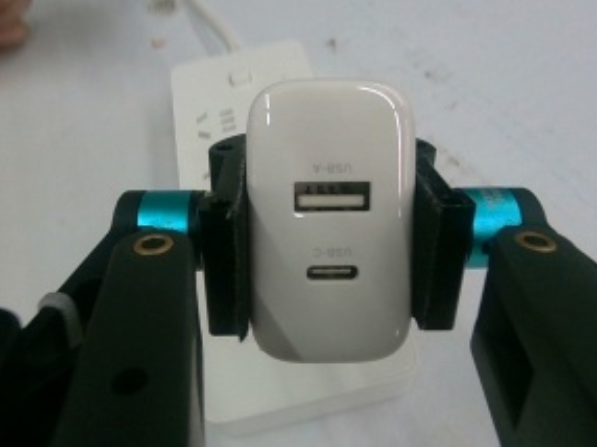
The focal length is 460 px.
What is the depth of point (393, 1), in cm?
35.5
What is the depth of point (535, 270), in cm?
6.9
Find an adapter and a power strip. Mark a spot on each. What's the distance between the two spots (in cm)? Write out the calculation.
Adapter: at (328, 172), depth ~ 9.1 cm
Power strip: at (218, 84), depth ~ 27.5 cm
Offset across the image ~ 7.9 cm
Depth offset = 27.5 - 9.1 = 18.4 cm
Total distance = sqrt(offset across the image**2 + depth offset**2) = sqrt(7.9**2 + 18.4**2) = 20.0 cm
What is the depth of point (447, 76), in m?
0.299
